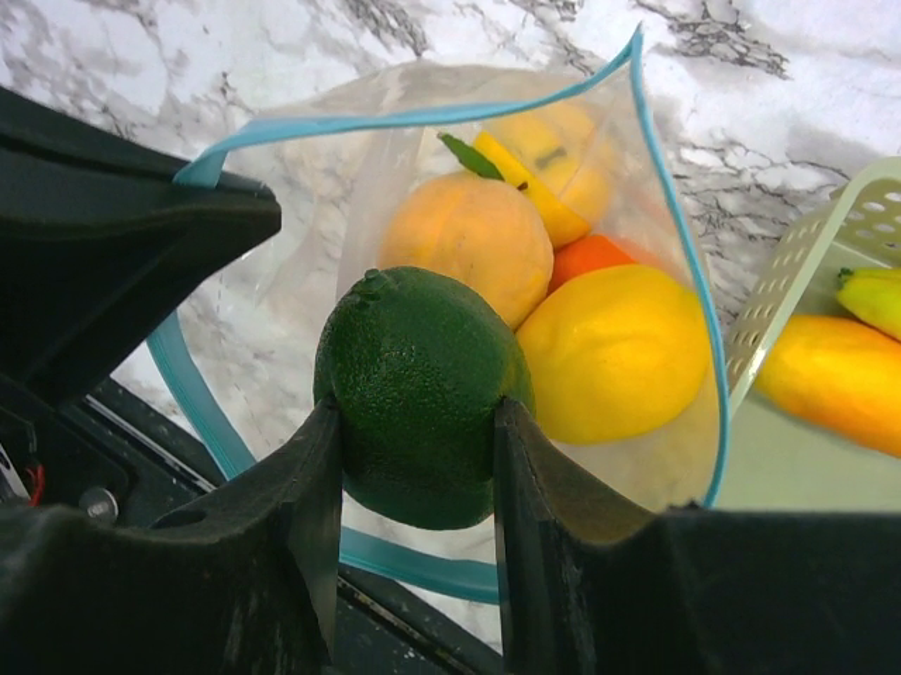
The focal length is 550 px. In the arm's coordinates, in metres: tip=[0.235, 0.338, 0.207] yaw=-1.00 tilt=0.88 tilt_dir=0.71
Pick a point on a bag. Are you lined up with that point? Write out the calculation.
Bag: at (342, 155)
Where the gripper would land if lowered straight down: (433, 413)
Offset right in the image ≈ -0.096 m
Offset up in the image ≈ 0.139 m
Image right, in the arm's axes = (cos(yaw), sin(yaw)) = (cos(-1.00), sin(-1.00)) = (0.540, -0.841)
Image up, in the arm's axes = (-sin(yaw), cos(yaw)) = (0.841, 0.540)
Move = offset right * image right + offset up * image up = -0.096 * (0.540, -0.841) + 0.139 * (0.841, 0.540) = (0.065, 0.156) m
Target = tip + move = (0.235, 0.338) + (0.065, 0.156) = (0.300, 0.494) m
Distance to move = sqrt(0.065^2 + 0.156^2) = 0.169 m
Lined up (within 0.02 m)? 0.169 >= 0.02, so no
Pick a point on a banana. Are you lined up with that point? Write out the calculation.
Banana: at (867, 294)
Where the gripper would land if lowered straight down: (433, 413)
Offset right in the image ≈ 0.178 m
Offset up in the image ≈ 0.039 m
Image right, in the arm's axes = (cos(yaw), sin(yaw)) = (cos(-1.00), sin(-1.00)) = (0.540, -0.841)
Image up, in the arm's axes = (-sin(yaw), cos(yaw)) = (0.841, 0.540)
Move = offset right * image right + offset up * image up = 0.178 * (0.540, -0.841) + 0.039 * (0.841, 0.540) = (0.129, -0.129) m
Target = tip + move = (0.235, 0.338) + (0.129, -0.129) = (0.364, 0.209) m
Distance to move = sqrt(0.129^2 + (-0.129)^2) = 0.182 m
Lined up (within 0.02 m)? 0.182 >= 0.02, so no
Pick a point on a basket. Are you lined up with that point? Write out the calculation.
Basket: at (790, 464)
Where the gripper would land if lowered straight down: (433, 413)
Offset right in the image ≈ 0.163 m
Offset up in the image ≈ -0.052 m
Image right, in the arm's axes = (cos(yaw), sin(yaw)) = (cos(-1.00), sin(-1.00)) = (0.540, -0.841)
Image up, in the arm's axes = (-sin(yaw), cos(yaw)) = (0.841, 0.540)
Move = offset right * image right + offset up * image up = 0.163 * (0.540, -0.841) + (-0.052) * (0.841, 0.540) = (0.044, -0.165) m
Target = tip + move = (0.235, 0.338) + (0.044, -0.165) = (0.279, 0.173) m
Distance to move = sqrt(0.044^2 + (-0.165)^2) = 0.171 m
Lined up (within 0.02 m)? 0.171 >= 0.02, so no
